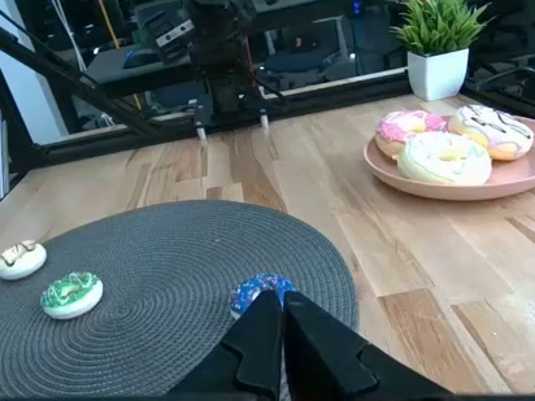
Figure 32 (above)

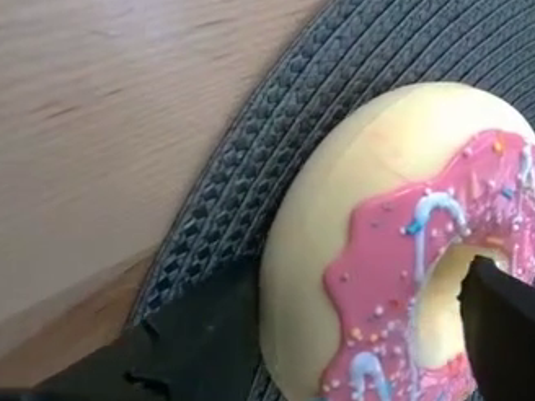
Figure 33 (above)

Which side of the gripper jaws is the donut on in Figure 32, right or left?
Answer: Right
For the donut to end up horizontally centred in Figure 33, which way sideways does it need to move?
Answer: Left
